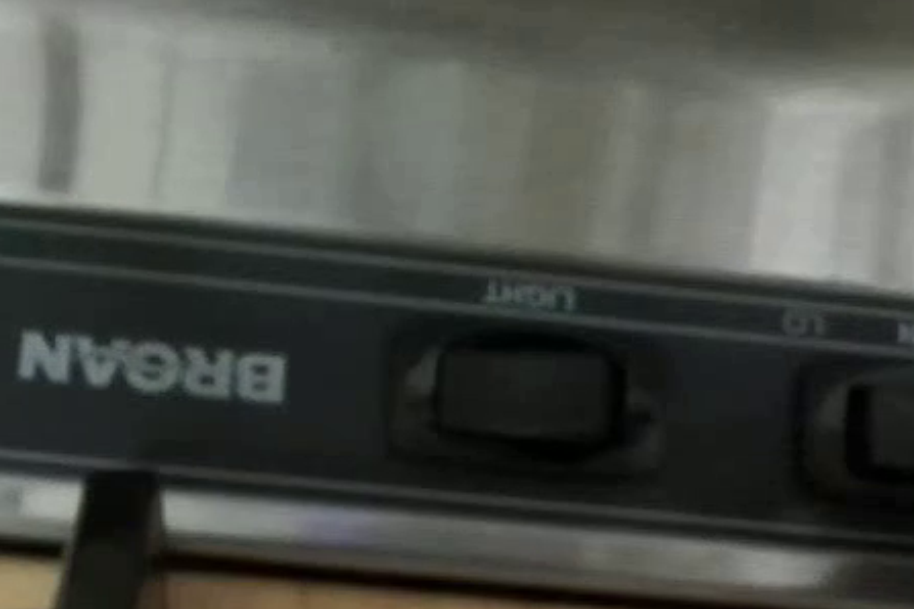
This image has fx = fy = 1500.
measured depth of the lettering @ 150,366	17 centimetres
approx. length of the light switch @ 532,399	2 centimetres
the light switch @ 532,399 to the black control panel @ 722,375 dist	2 centimetres
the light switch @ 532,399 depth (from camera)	17 centimetres
